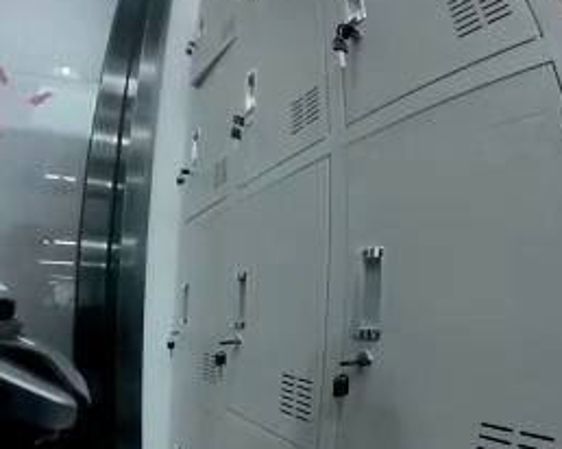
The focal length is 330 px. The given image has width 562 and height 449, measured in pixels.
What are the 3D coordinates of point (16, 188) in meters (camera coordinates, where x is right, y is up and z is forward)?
(-0.859, 0.174, 0.917)

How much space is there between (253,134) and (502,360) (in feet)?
1.954

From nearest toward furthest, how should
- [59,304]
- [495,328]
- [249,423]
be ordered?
[495,328] < [249,423] < [59,304]

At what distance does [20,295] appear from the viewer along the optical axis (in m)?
0.826

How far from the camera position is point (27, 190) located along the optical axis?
3.065ft

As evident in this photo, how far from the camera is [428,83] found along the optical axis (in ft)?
1.263

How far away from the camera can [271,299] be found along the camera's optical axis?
1.746 feet

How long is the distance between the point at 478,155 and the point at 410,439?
0.947 feet

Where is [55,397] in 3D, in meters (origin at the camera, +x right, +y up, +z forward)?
(-0.155, -0.111, 0.170)

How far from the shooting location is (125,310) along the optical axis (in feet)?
2.668

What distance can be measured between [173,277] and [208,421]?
1.431ft

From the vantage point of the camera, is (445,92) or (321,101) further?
(321,101)

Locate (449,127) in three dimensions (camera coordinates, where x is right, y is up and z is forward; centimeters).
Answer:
(17.7, 10.8, 34.9)

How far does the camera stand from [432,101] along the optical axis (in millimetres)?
373

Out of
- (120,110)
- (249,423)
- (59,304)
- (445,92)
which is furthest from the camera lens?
(120,110)

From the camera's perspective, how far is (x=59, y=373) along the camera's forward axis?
205 millimetres

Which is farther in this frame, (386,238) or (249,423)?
(249,423)

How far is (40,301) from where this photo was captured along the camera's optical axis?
85.1 centimetres

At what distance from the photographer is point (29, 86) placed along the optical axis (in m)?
1.041

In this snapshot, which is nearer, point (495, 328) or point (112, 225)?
point (495, 328)

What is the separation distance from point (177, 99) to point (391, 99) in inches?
34.49

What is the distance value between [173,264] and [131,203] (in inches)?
8.67

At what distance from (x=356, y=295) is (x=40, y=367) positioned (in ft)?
1.138
